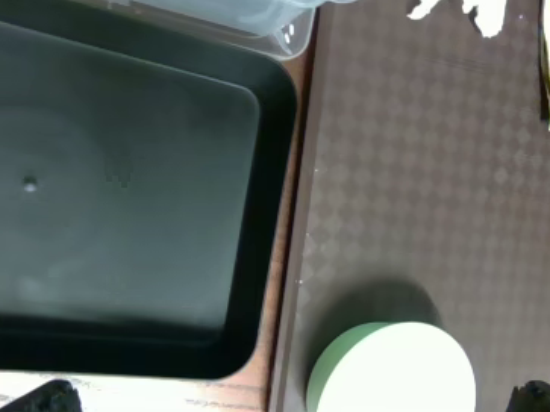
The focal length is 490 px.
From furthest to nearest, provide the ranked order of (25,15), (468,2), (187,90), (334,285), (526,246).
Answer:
(526,246) → (468,2) → (334,285) → (187,90) → (25,15)

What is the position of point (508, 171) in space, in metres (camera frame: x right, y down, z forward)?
(0.187, -0.027, 0.387)

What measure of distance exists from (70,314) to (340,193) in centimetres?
18.6

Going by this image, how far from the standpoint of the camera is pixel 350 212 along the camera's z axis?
0.342 metres

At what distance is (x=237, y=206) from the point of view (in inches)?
12.44

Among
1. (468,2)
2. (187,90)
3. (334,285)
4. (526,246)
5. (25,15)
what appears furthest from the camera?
(526,246)

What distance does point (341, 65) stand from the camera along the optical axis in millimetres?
338

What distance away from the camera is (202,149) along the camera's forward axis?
0.309 meters

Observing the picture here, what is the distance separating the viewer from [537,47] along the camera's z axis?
394 mm

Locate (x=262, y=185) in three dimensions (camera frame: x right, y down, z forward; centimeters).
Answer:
(-0.7, -1.2, 31.1)

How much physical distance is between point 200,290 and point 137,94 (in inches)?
4.86

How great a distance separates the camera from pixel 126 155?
11.58 inches

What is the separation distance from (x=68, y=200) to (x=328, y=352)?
19.1cm

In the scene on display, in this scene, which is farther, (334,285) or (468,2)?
(468,2)

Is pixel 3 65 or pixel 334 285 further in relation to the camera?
pixel 334 285

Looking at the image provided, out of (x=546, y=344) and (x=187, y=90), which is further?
(x=546, y=344)

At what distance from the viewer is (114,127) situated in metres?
0.292

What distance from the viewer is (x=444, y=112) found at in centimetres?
36.7

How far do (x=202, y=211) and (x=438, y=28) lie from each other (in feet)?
0.721

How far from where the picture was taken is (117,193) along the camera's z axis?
293 mm

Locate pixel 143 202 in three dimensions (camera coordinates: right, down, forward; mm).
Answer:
(-78, -2, 298)

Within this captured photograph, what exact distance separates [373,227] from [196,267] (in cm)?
12.8

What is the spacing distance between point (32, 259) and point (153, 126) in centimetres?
10.2
